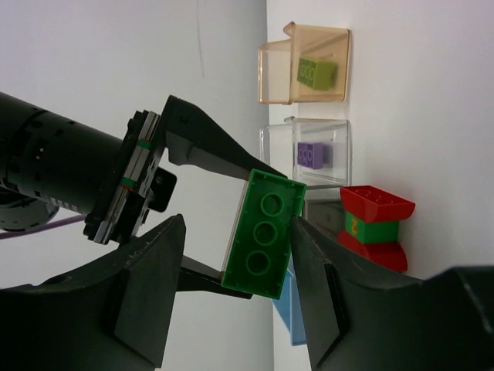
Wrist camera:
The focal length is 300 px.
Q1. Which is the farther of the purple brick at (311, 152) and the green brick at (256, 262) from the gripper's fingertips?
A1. the purple brick

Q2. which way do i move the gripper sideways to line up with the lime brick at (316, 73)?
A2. right

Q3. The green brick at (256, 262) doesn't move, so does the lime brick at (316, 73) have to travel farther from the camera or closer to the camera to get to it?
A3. closer

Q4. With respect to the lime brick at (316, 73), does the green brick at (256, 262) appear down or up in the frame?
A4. down

